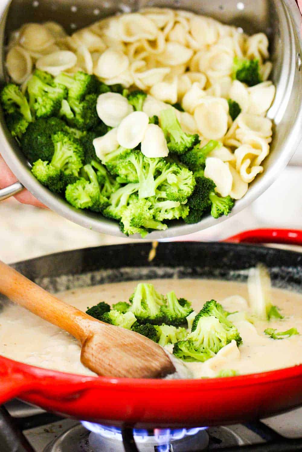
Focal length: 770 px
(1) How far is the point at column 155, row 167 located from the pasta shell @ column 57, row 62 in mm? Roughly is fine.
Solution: I'd say 134 millimetres.
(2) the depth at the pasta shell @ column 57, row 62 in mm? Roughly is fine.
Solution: It's 659 millimetres away.
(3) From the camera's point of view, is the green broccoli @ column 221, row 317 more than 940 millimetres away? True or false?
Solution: false
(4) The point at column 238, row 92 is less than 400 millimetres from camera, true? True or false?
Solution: false
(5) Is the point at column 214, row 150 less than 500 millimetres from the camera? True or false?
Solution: false
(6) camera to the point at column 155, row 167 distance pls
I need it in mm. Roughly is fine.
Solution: Roughly 613 millimetres from the viewpoint.
